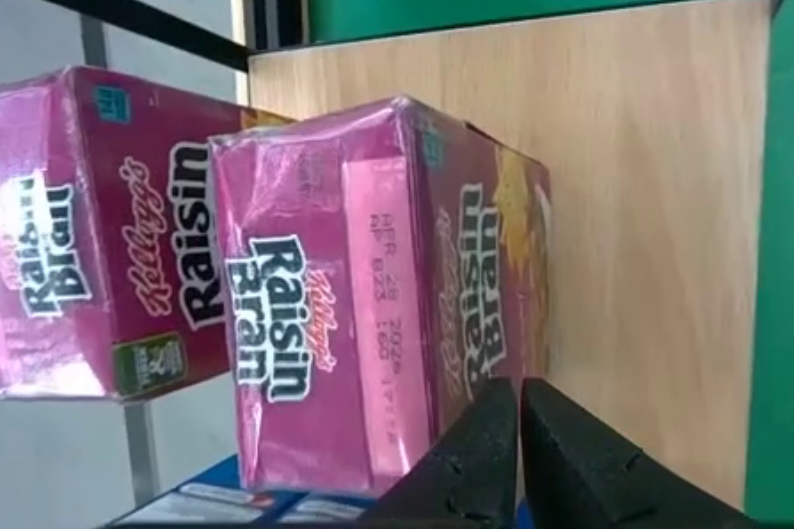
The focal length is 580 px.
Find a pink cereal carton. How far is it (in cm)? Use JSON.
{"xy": [75, 144], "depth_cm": 11.7}
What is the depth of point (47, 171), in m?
0.118
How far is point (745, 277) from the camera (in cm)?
18.8
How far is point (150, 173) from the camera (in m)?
0.132
